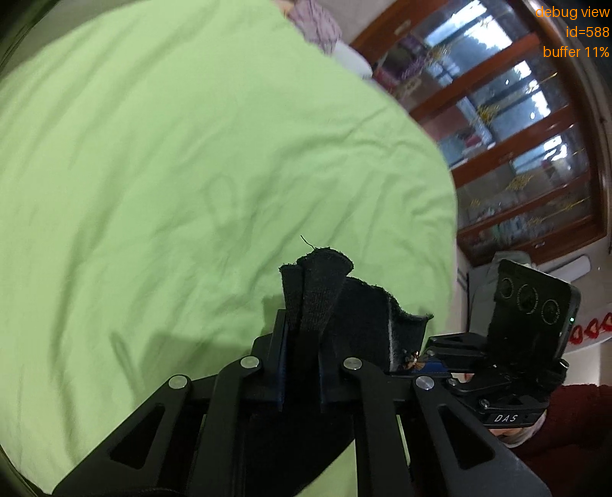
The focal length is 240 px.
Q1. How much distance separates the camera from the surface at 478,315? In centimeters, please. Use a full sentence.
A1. In camera coordinates, the surface at 478,315 has a depth of 188cm.

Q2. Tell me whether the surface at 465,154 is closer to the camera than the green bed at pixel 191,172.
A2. no

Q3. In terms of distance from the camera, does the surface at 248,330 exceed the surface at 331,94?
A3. no

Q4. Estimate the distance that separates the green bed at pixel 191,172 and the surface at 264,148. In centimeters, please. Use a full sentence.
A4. The green bed at pixel 191,172 and the surface at 264,148 sit about 8cm from each other.

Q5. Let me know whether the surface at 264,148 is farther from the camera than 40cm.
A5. no

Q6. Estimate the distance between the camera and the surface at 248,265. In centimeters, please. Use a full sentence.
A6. The surface at 248,265 lies at roughly 17cm from the camera.

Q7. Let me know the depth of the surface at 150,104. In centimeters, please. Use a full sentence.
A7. From the look of it, the surface at 150,104 is 15cm from the camera.

